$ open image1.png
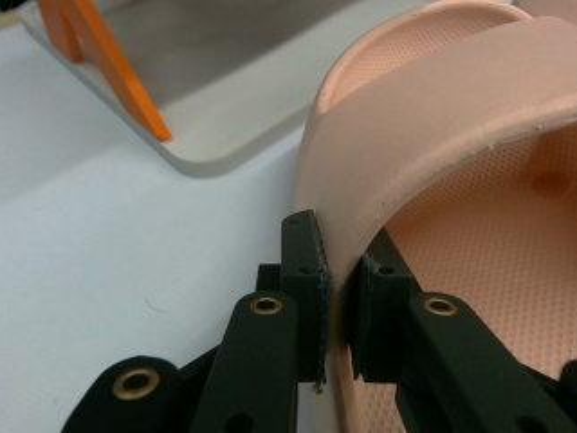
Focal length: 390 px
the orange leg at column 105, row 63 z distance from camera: 7.6 inches
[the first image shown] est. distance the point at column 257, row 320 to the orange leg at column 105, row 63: 7.0 inches
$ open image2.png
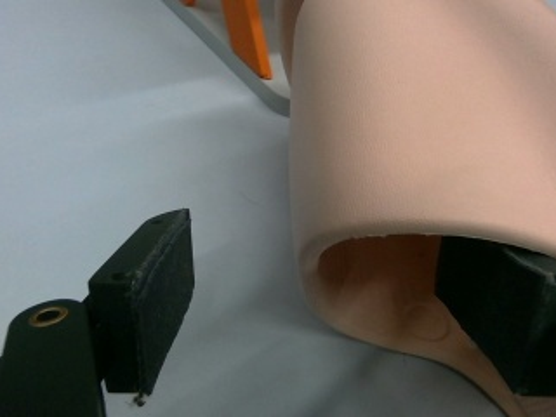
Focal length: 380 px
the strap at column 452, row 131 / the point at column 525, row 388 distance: 2.1 inches
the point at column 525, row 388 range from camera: 2.8 inches
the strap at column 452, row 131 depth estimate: 3.2 inches
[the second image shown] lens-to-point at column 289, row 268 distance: 6.0 inches
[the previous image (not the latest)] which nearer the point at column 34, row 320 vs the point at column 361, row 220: The point at column 361, row 220
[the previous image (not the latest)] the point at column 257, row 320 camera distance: 2.6 inches
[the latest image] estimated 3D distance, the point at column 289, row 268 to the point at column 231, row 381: 1.9 inches
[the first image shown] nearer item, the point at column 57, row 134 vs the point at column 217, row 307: The point at column 217, row 307
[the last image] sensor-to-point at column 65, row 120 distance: 7.6 inches
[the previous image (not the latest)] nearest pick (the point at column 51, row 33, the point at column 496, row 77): The point at column 496, row 77
